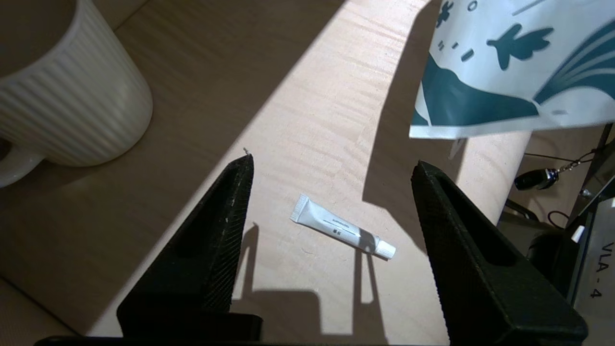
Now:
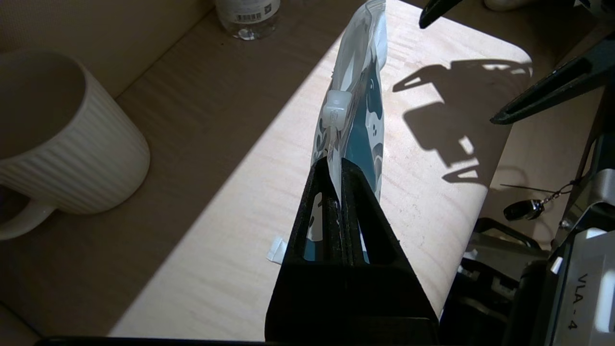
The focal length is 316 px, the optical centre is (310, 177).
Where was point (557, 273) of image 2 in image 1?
[578, 241]
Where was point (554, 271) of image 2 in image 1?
[575, 239]
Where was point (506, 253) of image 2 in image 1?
[505, 225]
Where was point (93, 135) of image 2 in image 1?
[89, 65]
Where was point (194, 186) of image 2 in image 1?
[205, 137]
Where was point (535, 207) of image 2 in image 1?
[549, 177]
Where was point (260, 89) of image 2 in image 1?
[277, 30]
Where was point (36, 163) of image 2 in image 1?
[17, 93]
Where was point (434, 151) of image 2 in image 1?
hidden
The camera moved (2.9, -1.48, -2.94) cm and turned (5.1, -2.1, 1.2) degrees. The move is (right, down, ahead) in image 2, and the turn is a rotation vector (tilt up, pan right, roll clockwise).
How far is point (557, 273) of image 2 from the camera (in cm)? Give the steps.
In image 1: (578, 241)
Lens distortion: small
Corrected for the turn = (578, 241) rotated by (-5.1, 2.1, -1.2) degrees = (607, 267)
Disparity in x = 607 - 557 = 50 px
Pixels from centre = 607 - 310 = 297 px
Depth = (focal length · move right - pixels from centre · move ahead) / disparity = (316 · 2.9 - 297 · (-2.94)) / 50 = (916.4 - (-873.18)) / 50 = 1789.58 / 50 = 35.8 cm
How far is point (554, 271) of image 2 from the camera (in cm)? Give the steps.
In image 1: (575, 239)
Lens distortion: small
Corrected for the turn = (575, 239) rotated by (-5.1, 2.1, -1.2) degrees = (603, 265)
Disparity in x = 603 - 554 = 49 px
Pixels from centre = 603 - 310 = 293 px
Depth = (focal length · move right - pixels from centre · move ahead) / disparity = (316 · 2.9 - 293 · (-2.94)) / 49 = (916.4 - (-861.42)) / 49 = 1777.82 / 49 = 36.3 cm
